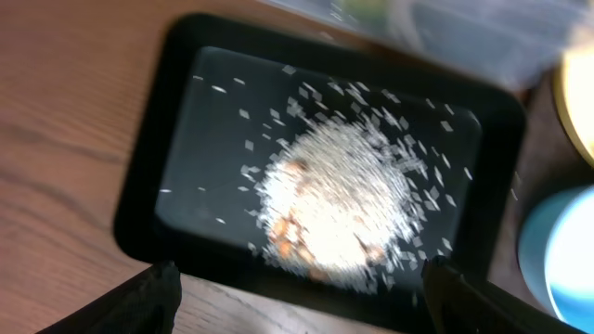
- Along the gripper's axis, how far is the black tray @ x=192, y=154 ahead of the jaws? A rough figure will do. Say it as you would aloud.
- sixteen centimetres
- Forward distance along the approach axis, fingertips to the tiny white scrap @ x=446, y=125? A rough figure will do. Say it as you would aloud.
- seventeen centimetres
- Does the end effector need a leftward or rightward shift to align with the black tray @ x=192, y=154?
- left
- Should you shift left or right to be lined up with the tiny white scrap @ x=446, y=125?
- right
